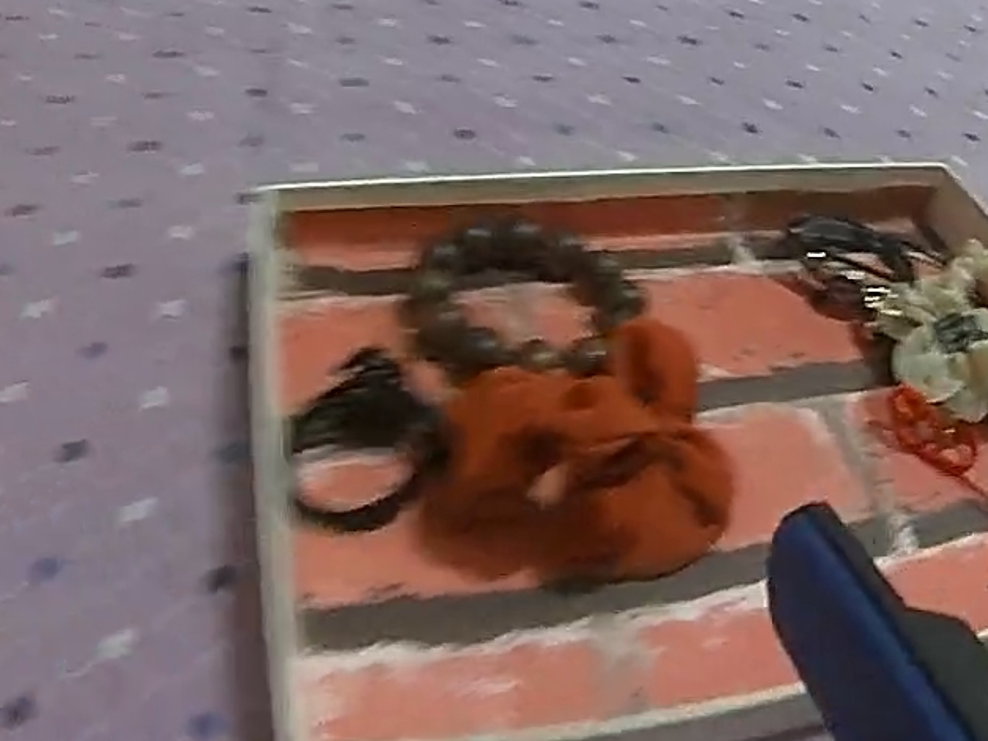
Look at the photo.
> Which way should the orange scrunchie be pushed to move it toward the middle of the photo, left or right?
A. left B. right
A
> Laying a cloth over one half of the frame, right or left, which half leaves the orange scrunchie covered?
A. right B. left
A
